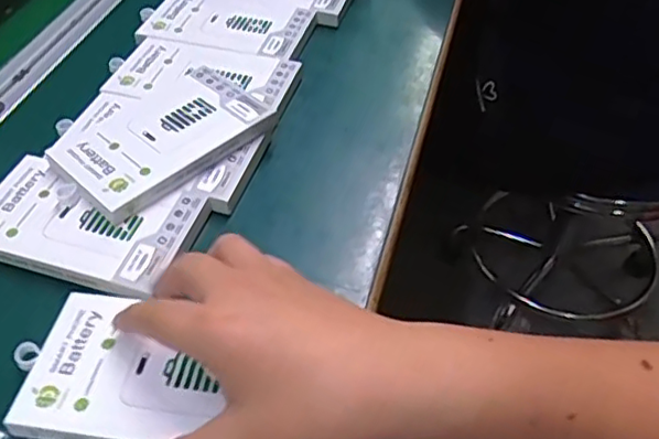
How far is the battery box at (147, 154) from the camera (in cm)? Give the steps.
Edge pixels: (80, 187), (239, 85)
Real size ≈ 12.6 cm
Apparent size = √((239 − 80)² + (187 − 85)²) = 189 px
Focal length ≈ 670 px
Depth = focal length × real size ÷ apparent size = 670 × 12.6 ÷ 189 = 44.7 cm
